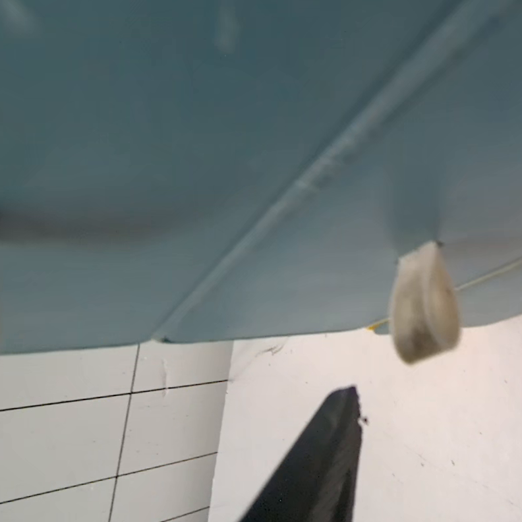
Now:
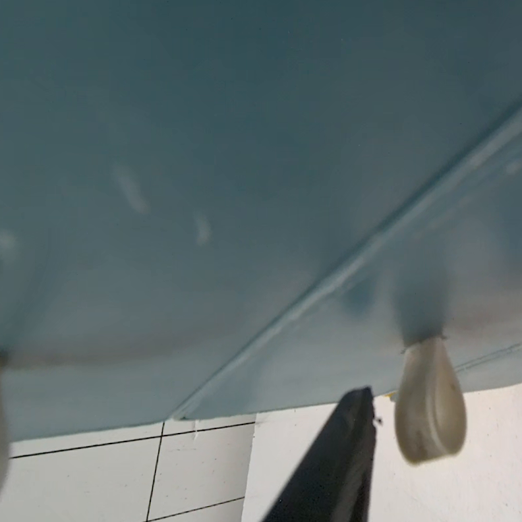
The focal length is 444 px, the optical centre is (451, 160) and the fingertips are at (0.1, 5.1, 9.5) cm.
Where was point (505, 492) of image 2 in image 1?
[479, 421]
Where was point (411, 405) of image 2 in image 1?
[407, 305]
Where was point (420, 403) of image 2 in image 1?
[416, 301]
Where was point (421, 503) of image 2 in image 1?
[396, 440]
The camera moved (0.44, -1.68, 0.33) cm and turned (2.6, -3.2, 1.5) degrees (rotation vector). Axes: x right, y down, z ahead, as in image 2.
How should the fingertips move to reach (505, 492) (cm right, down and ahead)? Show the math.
In image 1: (479, 421)
Lens distortion: small, but non-square pixels can throw off triangulation
Depth ≈ 21.7 cm
Right of the camera ≈ 2.7 cm
Down from the camera ≈ 15.2 cm
From the fingertips = (right, down, depth) − fingertips = (2.7, 15.2, 21.7) − (0.1, 5.1, 9.5) = (2.6, 10.1, 12.2) cm
If I closed now, would that point be between the fingertips? no
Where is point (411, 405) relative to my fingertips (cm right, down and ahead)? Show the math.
In image 1: (407, 305)
Lens distortion: small
With the camera's turn undone = (407, 305) rotated by (-2.6, 3.2, -1.5) degrees = (436, 328)
Disparity in y = 328 − 405 = -77 px
Pixels from centre = 328 − 160 = 168 px
Depth = (focal length × move down − pixels from centre × move ahead) / disparity = (444 × (-1.68) − 168 × 0.33) / (-77) = (-745.92 − 55.44) / (-77) = -801.36 / (-77) = 10.4 cm
Right of the camera ≈ -0.9 cm
Down from the camera ≈ 5.4 cm
From the fingertips = (right, down, depth) − fingertips = (-0.9, 5.4, 10.4) − (0.1, 5.1, 9.5) = (-1.0, 0.3, 0.9) cm
If I closed now, would that point be between the fingertips? maybe
